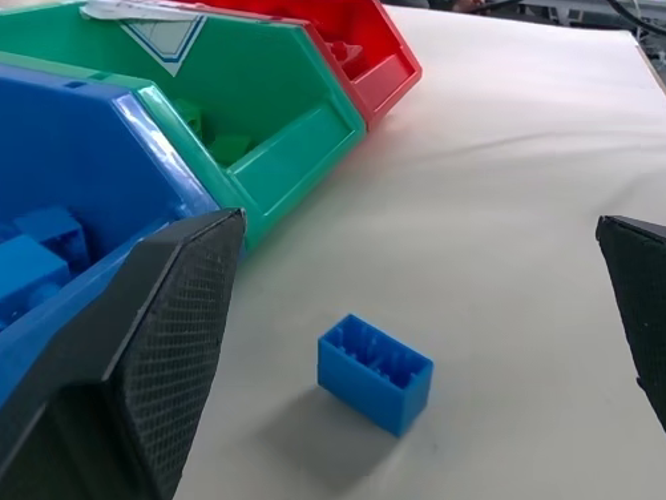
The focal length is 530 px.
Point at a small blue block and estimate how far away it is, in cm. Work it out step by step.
Location: (368, 370)
Edge pixels: (318, 341), (425, 405)
Size in pixels = √((425 - 318)² + (405 - 341)²) = 125 px
True size ≈ 3.6 cm
Depth = focal length · true size / size in pixels = 530 · 3.6 / 125 = 15.3 cm
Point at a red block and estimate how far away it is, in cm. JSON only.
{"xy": [351, 53], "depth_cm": 30.6}
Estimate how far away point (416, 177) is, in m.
0.286
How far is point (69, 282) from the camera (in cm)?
13.8
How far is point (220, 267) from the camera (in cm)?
8.8
